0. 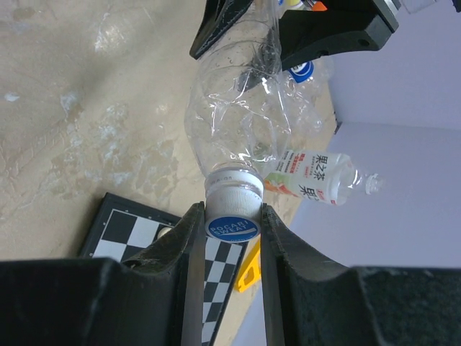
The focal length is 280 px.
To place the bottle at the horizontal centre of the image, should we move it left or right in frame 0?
left
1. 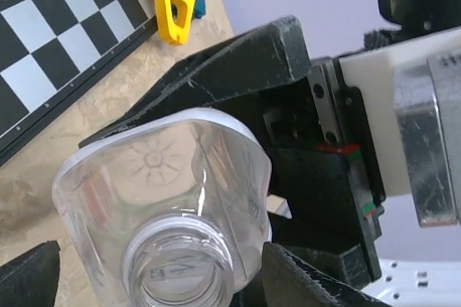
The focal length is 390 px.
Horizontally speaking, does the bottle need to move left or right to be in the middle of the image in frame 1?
right
